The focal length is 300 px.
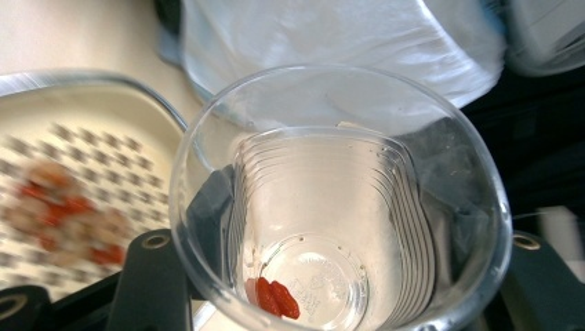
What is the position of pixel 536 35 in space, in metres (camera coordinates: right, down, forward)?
(0.197, -0.105, 0.240)

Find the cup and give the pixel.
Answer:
(337, 228)

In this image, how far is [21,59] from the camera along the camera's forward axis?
0.751 feet

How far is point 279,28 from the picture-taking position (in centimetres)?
19.9

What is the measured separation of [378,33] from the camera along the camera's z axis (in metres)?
0.174

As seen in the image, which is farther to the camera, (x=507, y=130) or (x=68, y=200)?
(x=507, y=130)

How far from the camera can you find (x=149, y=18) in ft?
0.996

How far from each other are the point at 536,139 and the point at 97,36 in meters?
1.720

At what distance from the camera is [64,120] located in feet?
0.510

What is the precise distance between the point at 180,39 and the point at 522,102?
150.9 centimetres

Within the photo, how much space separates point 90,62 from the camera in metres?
0.261

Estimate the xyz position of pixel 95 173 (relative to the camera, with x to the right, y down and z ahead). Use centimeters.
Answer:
(-10.7, 0.4, 16.3)

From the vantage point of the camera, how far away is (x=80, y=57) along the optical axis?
25.7cm

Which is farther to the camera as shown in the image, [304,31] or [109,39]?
[109,39]

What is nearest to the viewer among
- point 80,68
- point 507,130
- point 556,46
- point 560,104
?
point 556,46

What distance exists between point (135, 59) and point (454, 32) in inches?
11.80

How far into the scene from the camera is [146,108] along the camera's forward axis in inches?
6.76

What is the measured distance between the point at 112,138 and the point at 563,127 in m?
1.685
